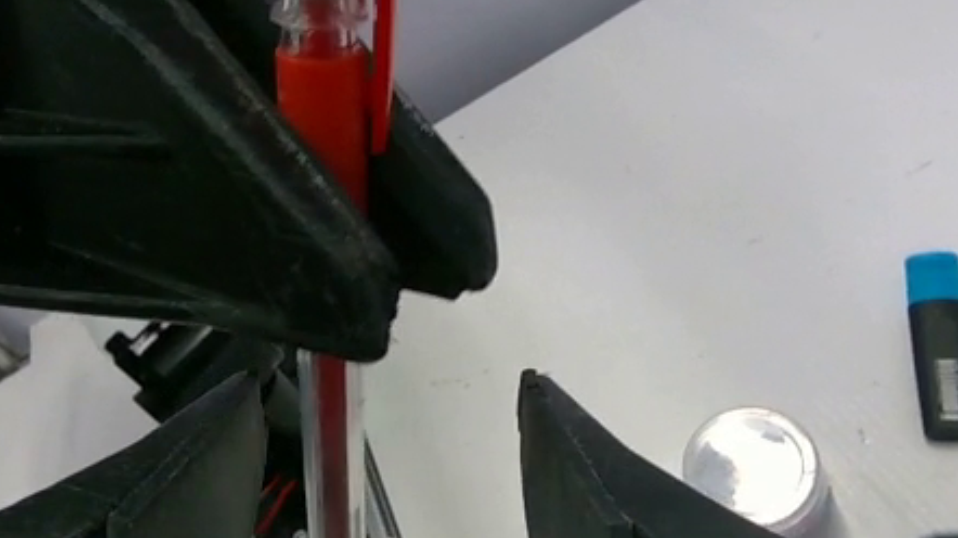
Query: What's the spacing between the jaw tips and the red pen @ (332, 96)?
Result: About 6.6 cm
Query: What's the spacing between the jaw tips and the blue pen cap @ (930, 274)?
Result: About 39.2 cm
